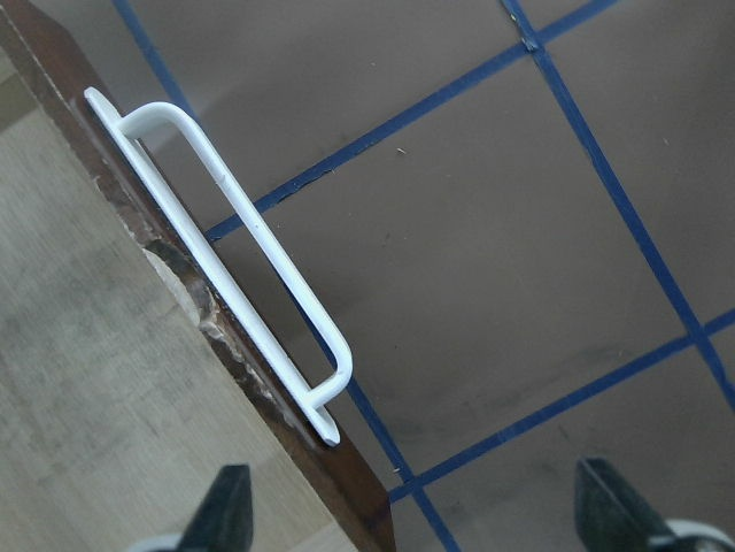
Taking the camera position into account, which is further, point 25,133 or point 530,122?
point 530,122

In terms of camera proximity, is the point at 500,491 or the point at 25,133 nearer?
the point at 25,133

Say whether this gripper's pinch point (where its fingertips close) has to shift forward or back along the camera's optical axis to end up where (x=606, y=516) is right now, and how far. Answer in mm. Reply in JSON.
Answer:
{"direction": "back", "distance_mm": 35}

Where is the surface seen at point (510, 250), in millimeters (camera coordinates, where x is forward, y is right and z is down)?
(382, 101, -20)

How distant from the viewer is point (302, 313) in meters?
0.399

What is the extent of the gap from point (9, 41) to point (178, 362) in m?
0.165

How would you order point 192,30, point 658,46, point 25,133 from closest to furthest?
point 25,133 < point 658,46 < point 192,30

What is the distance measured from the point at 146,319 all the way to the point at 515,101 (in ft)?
0.911

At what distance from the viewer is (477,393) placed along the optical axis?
1.294ft

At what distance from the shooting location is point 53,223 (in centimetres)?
28.3

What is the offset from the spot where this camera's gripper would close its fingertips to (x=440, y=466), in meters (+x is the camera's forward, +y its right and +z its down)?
(0.242, 0.042, 0.084)

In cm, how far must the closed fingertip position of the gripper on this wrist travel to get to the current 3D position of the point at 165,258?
14.1

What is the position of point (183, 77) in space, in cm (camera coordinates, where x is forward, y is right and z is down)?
(38.8, -13.5, -14.6)

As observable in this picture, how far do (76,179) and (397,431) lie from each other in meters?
0.272

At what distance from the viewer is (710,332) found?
37.7 centimetres

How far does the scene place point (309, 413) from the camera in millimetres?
248

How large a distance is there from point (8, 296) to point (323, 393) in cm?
18.0

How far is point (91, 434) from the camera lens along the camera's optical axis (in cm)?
29.0

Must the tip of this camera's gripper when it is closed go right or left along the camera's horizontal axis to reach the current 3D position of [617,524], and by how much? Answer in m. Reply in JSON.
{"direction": "right", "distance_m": 0.044}

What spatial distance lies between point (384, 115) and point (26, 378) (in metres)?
0.275

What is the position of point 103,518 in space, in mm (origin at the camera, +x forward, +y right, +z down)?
(294, -147, 133)

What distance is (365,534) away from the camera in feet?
0.753

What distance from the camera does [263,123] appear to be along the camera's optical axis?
387 millimetres

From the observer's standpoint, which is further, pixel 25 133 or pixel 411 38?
pixel 411 38

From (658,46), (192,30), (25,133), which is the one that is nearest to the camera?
(25,133)

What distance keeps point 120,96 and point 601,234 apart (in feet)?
1.190

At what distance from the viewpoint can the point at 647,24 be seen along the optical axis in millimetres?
359
